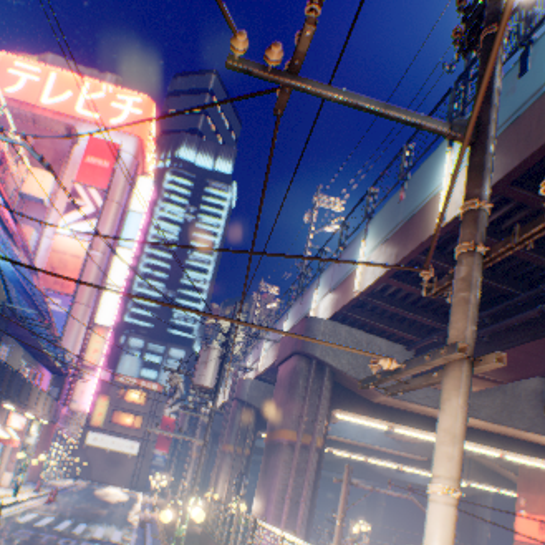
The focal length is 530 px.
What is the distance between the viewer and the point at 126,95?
47105mm

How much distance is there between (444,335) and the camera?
57.0 ft

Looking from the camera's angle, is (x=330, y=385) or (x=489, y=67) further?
(x=330, y=385)

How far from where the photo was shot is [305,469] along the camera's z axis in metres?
17.7

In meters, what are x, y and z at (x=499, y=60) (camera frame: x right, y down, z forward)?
(2.01, -1.84, 5.14)

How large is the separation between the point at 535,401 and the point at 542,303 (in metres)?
8.97

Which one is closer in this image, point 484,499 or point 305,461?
point 305,461

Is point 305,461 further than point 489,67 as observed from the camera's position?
Yes

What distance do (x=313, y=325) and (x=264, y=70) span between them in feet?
49.9

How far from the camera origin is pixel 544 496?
2891cm

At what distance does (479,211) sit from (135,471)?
204 feet

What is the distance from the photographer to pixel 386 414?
20164 mm

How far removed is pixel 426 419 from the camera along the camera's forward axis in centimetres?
2046

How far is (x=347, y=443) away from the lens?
33.5 m

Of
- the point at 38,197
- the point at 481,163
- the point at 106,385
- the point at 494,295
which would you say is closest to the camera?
the point at 481,163

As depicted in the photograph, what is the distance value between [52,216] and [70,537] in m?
29.6

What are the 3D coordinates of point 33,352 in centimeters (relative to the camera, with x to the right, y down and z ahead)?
(-1279, 436, 2735)

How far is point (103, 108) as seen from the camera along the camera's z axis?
46.2 meters

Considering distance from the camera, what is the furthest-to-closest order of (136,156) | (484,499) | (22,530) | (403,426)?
(484,499)
(136,156)
(403,426)
(22,530)

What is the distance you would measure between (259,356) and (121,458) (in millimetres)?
36287

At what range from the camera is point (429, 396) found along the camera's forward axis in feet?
63.2

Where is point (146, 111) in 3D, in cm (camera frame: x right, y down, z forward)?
(-1095, -1345, 4715)

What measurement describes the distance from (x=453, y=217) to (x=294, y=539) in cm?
751
